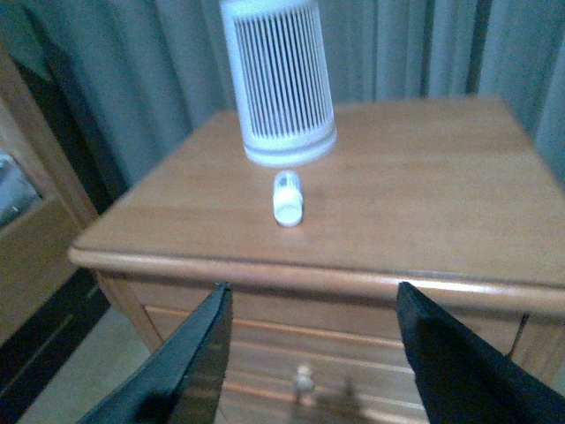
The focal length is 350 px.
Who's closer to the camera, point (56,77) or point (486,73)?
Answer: point (486,73)
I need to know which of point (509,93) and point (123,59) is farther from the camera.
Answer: point (123,59)
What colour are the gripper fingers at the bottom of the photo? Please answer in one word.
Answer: Black
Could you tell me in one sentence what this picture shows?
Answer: A gripper with two dark fingers faces a brown wooden surface holding a small pale cylindrical object and a larger ribbed white one.
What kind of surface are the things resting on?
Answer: A brown wooden tabletop
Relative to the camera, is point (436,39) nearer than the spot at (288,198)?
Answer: No.
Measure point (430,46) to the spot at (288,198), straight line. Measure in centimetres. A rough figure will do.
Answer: 47
